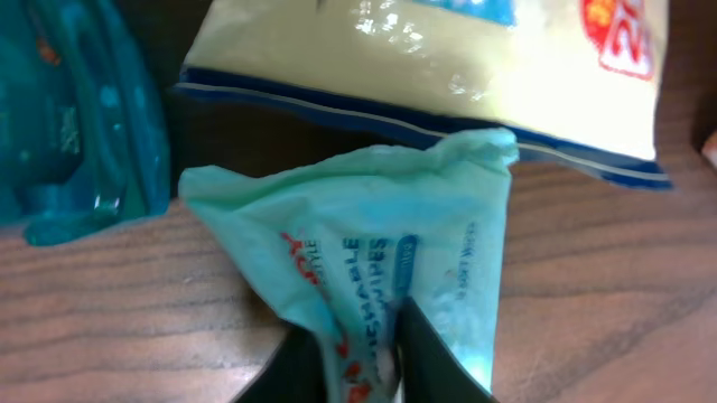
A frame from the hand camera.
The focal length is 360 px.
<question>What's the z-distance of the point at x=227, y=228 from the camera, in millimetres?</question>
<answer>about 86 millimetres</answer>
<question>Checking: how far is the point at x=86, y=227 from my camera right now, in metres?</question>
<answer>about 0.083 metres</answer>
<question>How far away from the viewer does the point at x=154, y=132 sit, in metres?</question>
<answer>about 0.102 metres</answer>
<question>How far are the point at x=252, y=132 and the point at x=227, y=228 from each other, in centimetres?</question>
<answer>about 4.3 centimetres</answer>
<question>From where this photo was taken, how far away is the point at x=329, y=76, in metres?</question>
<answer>about 0.083 metres</answer>
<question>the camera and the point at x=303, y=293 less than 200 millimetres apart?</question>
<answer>yes</answer>
